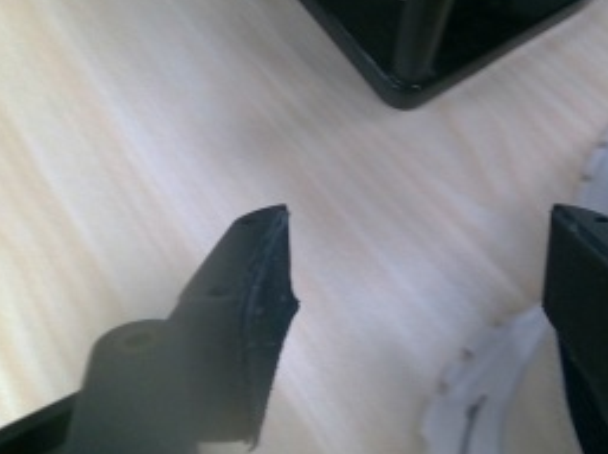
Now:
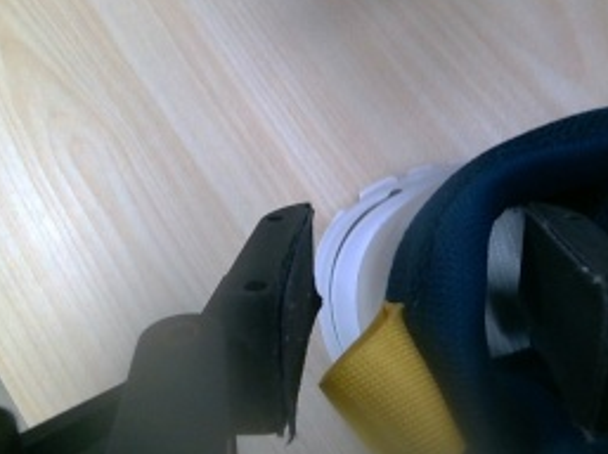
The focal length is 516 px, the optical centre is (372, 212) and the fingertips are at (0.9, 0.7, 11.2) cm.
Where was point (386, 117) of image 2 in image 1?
[316, 239]
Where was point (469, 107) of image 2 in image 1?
[397, 232]
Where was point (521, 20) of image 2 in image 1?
[437, 156]
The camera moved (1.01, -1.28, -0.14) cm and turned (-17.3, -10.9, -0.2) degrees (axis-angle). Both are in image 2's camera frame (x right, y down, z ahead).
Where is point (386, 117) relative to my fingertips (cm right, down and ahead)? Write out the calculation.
Match in image 1: (316, 239)
Lens distortion: small
Without the rotation = (316, 239) rotated by (17.3, 10.9, 0.2) degrees = (415, 80)
Parallax in y = 80 - 117 = -37 px
Pixels from centre = 80 - 212 = -132 px
Depth = (focal length * move down - pixels from centre * move ahead) / parallax = (516 * (-1.28) - (-132) * (-0.14)) / (-37) = (-660.48 - 18.48) / (-37) = -678.96 / (-37) = 18.4 cm
Right of the camera = (x - centre x) * depth / focal length = (386 - 372) * 18.4 / 516 = 0.5 cm
Down from the camera = (y - centre y) * depth / focal length = (117 - 212) * 18.4 / 516 = -3.4 cm
From the fingertips = (right, down, depth) - fingertips = (0.5, -3.4, 18.4) - (0.9, 0.7, 11.2) = (-0.4, -4.1, 7.2) cm
Between the fingers? no
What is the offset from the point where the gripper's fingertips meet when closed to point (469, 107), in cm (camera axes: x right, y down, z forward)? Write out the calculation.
Match in image 1: (397, 232)
Lens distortion: small
Without the rotation = (397, 232) rotated by (17.3, 10.9, 0.2) degrees = (501, 71)
Parallax in y = 71 - 107 = -36 px
Pixels from centre = 71 - 212 = -141 px
Depth = (focal length * move down - pixels from centre * move ahead) / parallax = (516 * (-1.28) - (-141) * (-0.14)) / (-36) = (-660.48 - 19.74) / (-36) = -680.22 / (-36) = 18.9 cm
Right of the camera = (x - centre x) * depth / focal length = (469 - 372) * 18.9 / 516 = 3.6 cm
Down from the camera = (y - centre y) * depth / focal length = (107 - 212) * 18.9 / 516 = -3.8 cm
From the fingertips = (right, down, depth) - fingertips = (3.6, -3.8, 18.9) - (0.9, 0.7, 11.2) = (2.7, -4.5, 7.7) cm
Between the fingers? no
